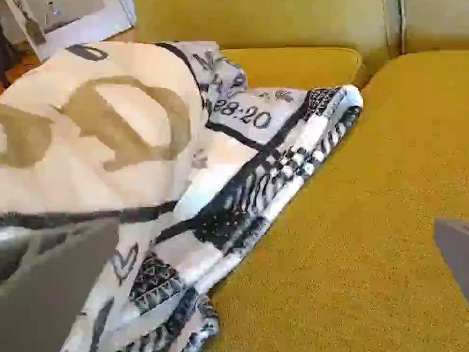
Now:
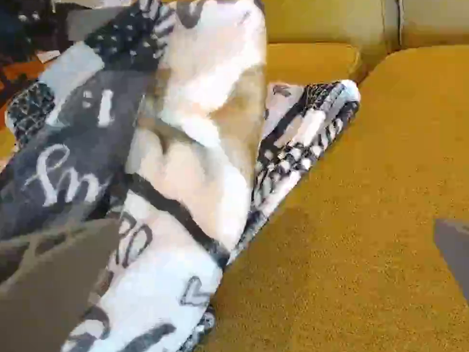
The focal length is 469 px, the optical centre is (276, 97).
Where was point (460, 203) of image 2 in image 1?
[463, 208]
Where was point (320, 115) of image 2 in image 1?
[323, 120]
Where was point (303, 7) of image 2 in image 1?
[304, 13]
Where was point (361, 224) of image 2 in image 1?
[364, 230]
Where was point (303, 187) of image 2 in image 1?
[305, 192]
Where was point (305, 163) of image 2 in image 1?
[308, 168]
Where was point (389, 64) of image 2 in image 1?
[391, 68]
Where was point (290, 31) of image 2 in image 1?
[291, 36]
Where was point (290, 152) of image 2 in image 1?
[293, 157]
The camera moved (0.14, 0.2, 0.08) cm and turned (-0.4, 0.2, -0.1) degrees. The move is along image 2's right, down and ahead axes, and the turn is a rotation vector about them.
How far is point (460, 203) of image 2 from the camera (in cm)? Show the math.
Same point in image 1: (463, 208)
Lens distortion: small
Without the rotation = (463, 208) rotated by (0.4, -0.2, 0.1) degrees = (461, 205)
Disparity in y = 205 - 203 = 2 px, too small to triangulate
Depth: about 36.4 cm
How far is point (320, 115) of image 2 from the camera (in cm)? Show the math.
Same point in image 1: (323, 120)
Lens distortion: small
Without the rotation = (323, 120) rotated by (0.4, -0.2, 0.1) degrees = (321, 117)
Disparity in y = 117 - 115 = 2 px, too small to triangulate
Depth: about 50.9 cm
